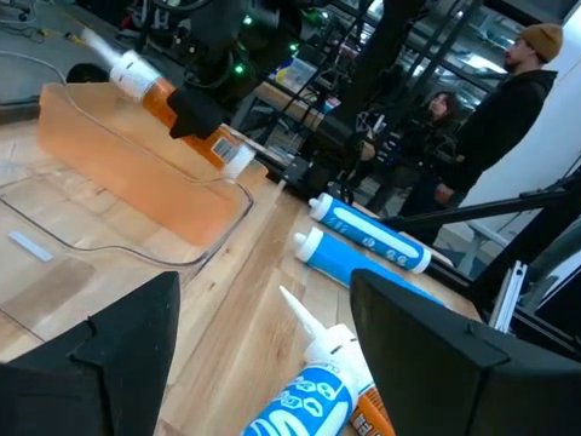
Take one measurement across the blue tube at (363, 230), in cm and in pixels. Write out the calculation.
Physical size ~ 23.5 cm
Edges: (310, 201), (427, 265)
Apparent size = sqrt((427 - 310)**2 + (265 - 201)**2) = 133 px
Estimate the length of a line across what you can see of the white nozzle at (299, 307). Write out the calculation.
Physical size ~ 5.1 cm
Edges: (289, 291), (319, 335)
Apparent size = sqrt((319 - 289)**2 + (335 - 291)**2) = 53 px
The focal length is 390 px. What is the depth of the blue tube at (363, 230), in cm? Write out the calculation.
Distance = focal length * physical size / apparent size = 390 * 23.5 / 133 = 68.9 cm
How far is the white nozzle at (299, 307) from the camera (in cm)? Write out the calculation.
Distance = focal length * physical size / apparent size = 390 * 5.1 / 53 = 37.5 cm
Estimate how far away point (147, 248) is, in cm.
39.3
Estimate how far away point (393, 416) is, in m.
0.083
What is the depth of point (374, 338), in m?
0.090
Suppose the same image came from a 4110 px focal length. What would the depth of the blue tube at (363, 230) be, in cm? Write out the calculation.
Distance = focal length * physical size / apparent size = 4110 * 23.5 / 133 = 726.2 cm
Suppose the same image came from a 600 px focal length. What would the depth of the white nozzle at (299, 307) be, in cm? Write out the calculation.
Distance = focal length * physical size / apparent size = 600 * 5.1 / 53 = 57.7 cm
